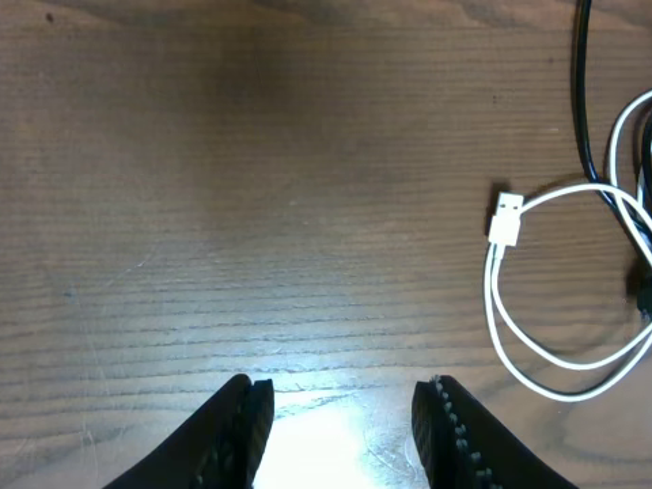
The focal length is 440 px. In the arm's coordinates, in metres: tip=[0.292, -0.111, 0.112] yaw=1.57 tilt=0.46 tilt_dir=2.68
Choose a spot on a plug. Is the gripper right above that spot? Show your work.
Plug: pixel (505, 224)
Where the gripper would land: (287, 302)
Offset right in the image ≈ 0.113 m
Offset up in the image ≈ 0.039 m
Image right, in the arm's axes = (cos(yaw), sin(yaw)) = (cos(1.57), sin(1.57)) = (0.001, 1.000)
Image up, in the arm's axes = (-sin(yaw), cos(yaw)) = (-1.000, 0.001)
Move = offset right × image right + offset up × image up = 0.113 × (0.001, 1.000) + 0.039 × (-1.000, 0.001) = (-0.039, 0.113) m
New position = tip + move = (0.292, -0.111) + (-0.039, 0.113) = (0.253, 0.002) m
Distance to move = √((-0.039)² + 0.113²) = 0.120 m
Lined up (within 0.02 m)? 0.120 ≥ 0.02, so no
